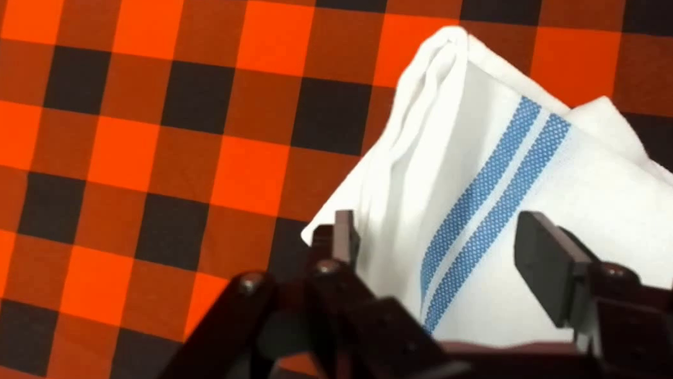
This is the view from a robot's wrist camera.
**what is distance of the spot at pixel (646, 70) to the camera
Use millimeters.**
roughly 237 mm

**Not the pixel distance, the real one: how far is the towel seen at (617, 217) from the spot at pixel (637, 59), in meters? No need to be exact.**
roughly 0.10 m

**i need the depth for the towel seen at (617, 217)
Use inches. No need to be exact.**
roughly 7 in

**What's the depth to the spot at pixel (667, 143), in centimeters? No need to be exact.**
roughly 23 cm

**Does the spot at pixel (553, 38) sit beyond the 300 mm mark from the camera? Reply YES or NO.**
NO

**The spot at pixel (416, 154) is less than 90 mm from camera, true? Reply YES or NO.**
NO

